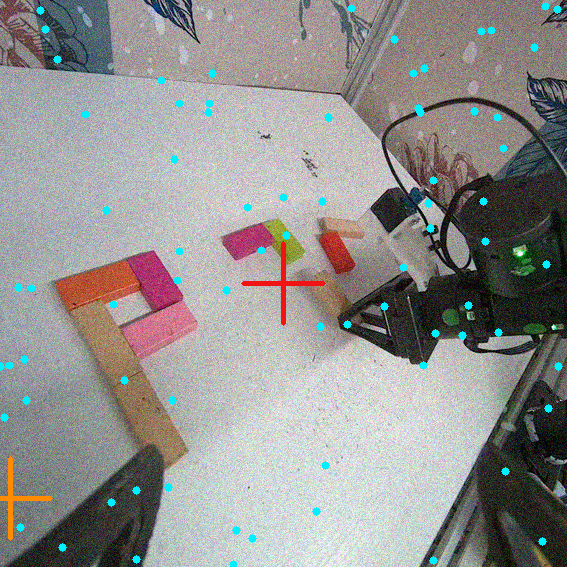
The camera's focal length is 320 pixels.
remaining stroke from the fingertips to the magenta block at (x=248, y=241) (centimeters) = 31.6
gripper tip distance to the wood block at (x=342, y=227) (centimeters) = 43.2
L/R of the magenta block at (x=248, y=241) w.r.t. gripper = left
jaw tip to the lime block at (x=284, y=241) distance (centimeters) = 35.1
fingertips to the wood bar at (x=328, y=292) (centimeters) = 30.7
